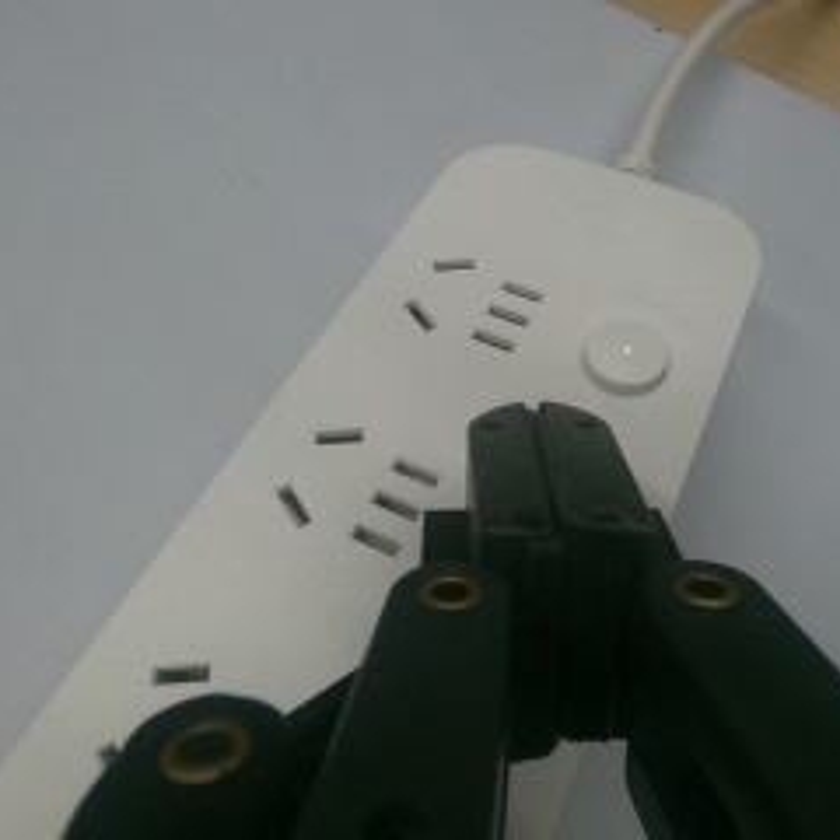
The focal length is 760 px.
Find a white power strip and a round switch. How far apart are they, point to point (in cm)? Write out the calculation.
White power strip: pixel (558, 288), depth ≈ 14.0 cm
Round switch: pixel (624, 344), depth ≈ 13.2 cm
Offset in the image plane ≈ 1.5 cm
Depth offset = 14.0 - 13.2 = 0.8 cm
Total distance = sqrt(offset in the image plane^2 + depth offset^2) = sqrt(1.5^2 + 0.8^2) = 1.7 cm
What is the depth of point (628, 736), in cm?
7.6
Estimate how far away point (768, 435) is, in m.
0.161
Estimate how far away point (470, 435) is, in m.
0.099
